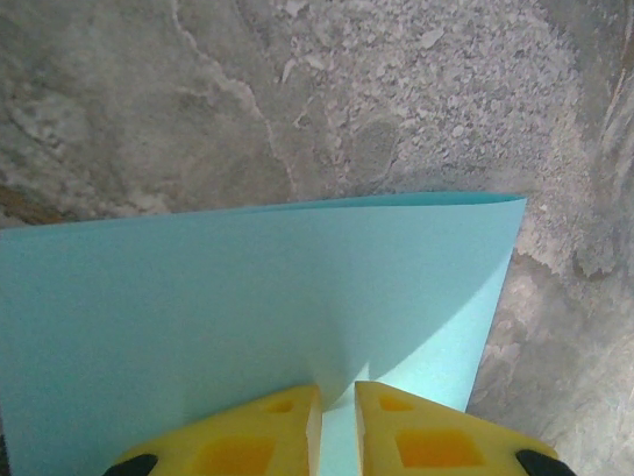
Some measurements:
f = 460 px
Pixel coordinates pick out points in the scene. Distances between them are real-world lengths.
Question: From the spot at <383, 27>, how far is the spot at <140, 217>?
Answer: 49 millimetres

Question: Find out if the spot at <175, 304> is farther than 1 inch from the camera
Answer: yes

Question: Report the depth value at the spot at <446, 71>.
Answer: 87 millimetres

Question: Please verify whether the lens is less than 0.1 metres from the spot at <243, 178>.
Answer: yes

